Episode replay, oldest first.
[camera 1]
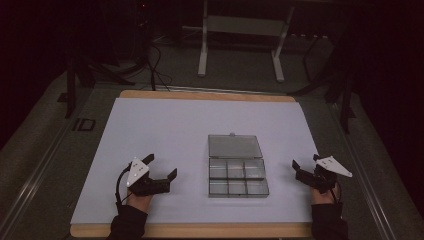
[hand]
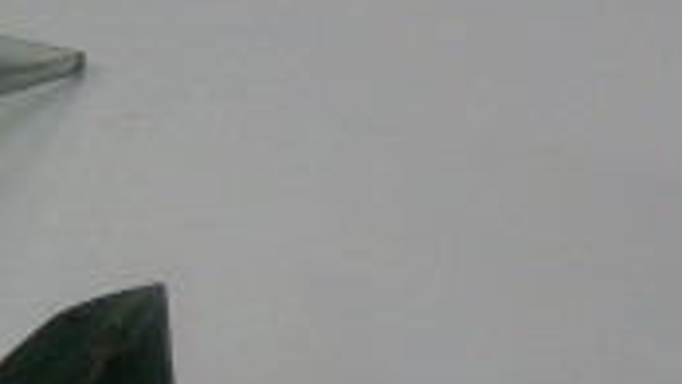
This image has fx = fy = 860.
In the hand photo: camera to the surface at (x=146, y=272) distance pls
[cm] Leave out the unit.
19.2
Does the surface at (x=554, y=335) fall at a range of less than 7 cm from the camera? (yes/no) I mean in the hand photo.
No.
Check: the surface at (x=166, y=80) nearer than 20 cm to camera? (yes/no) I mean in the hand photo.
No.
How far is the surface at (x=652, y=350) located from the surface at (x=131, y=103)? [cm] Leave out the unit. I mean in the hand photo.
15.4
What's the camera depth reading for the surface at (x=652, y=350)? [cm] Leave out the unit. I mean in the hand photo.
17.4
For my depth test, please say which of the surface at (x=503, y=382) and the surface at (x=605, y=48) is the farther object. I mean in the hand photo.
surface at (x=605, y=48)
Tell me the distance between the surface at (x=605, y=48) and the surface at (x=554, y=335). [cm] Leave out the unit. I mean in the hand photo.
13.8
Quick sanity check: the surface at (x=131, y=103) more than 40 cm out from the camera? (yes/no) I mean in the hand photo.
No.
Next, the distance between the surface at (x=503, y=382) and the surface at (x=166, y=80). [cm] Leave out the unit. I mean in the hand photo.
14.1
